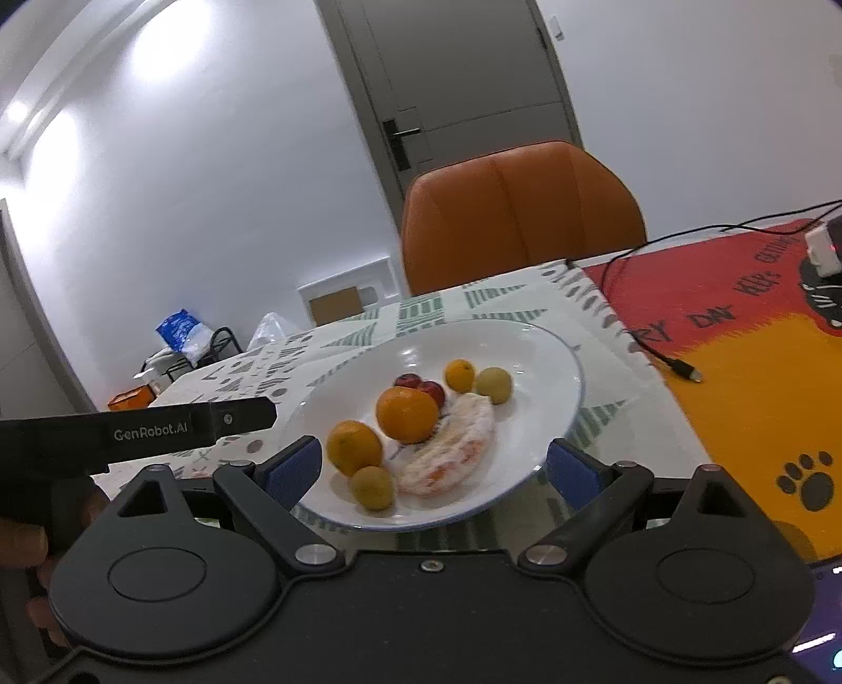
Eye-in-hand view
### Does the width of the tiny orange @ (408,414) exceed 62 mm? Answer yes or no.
No.

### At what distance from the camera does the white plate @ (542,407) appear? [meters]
I'd say 0.241 m.

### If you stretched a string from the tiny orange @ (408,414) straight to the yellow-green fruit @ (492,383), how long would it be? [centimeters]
Approximately 6.4 cm.

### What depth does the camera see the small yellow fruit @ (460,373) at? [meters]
Somewhere near 0.290 m.

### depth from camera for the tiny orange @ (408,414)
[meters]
It's 0.251 m away.

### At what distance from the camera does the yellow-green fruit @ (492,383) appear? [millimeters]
It's 271 mm away.

